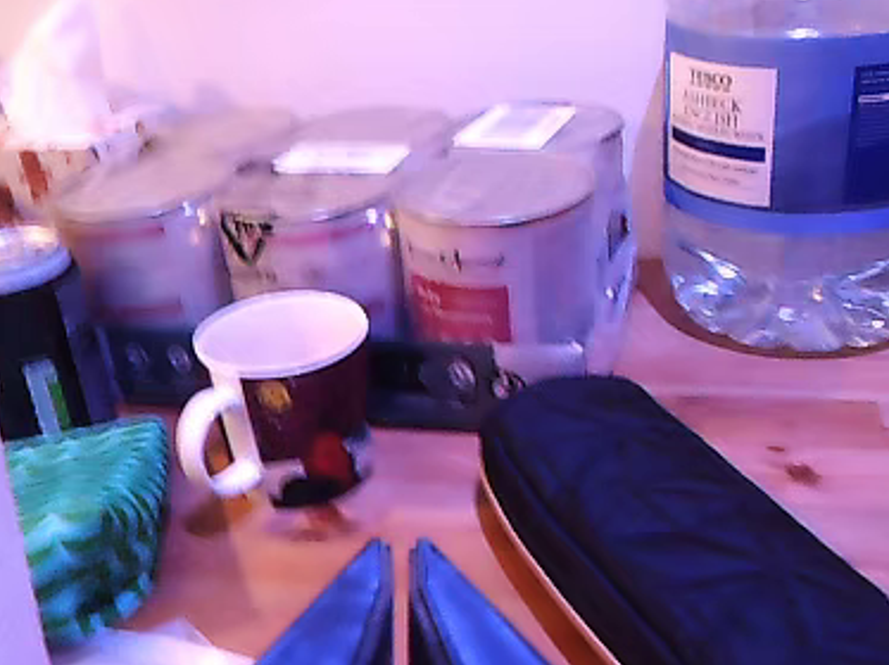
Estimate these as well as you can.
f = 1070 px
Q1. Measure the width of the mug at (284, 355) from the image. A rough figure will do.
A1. Approximately 8 centimeters.

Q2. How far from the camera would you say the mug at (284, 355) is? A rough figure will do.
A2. Roughly 50 centimeters.

